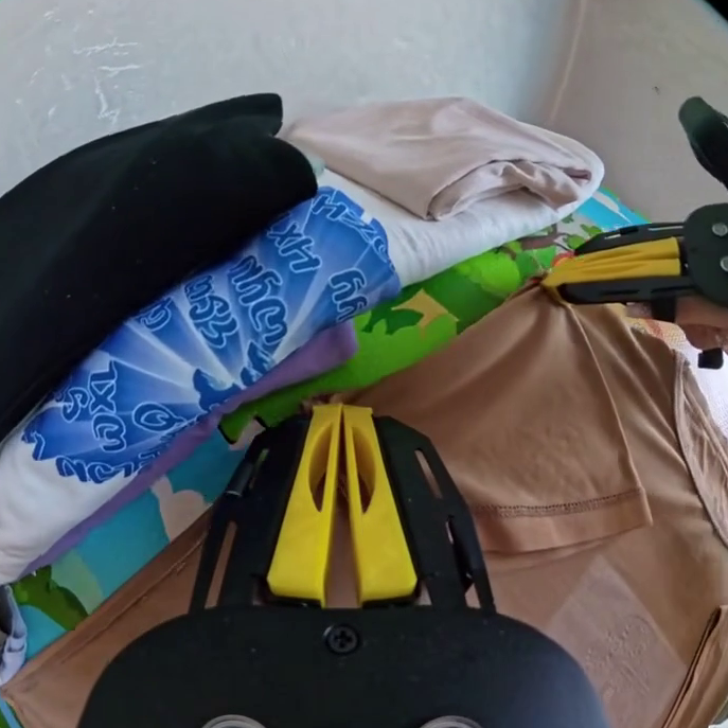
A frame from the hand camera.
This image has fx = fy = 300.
**Question:** State how much farther from the camera the spot at (x=585, y=235) is than the spot at (x=301, y=192).
a. 44 cm
b. 22 cm
c. 85 cm
**Answer:** b. 22 cm

**Question:** is the spot at (x=137, y=451) further away than 8.7 cm from cam
a. No
b. Yes
**Answer:** b. Yes

**Question:** Could you figure out which of the spot at (x=249, y=330) and the spot at (x=529, y=246) is farther away?
a. the spot at (x=529, y=246)
b. the spot at (x=249, y=330)
**Answer:** a. the spot at (x=529, y=246)

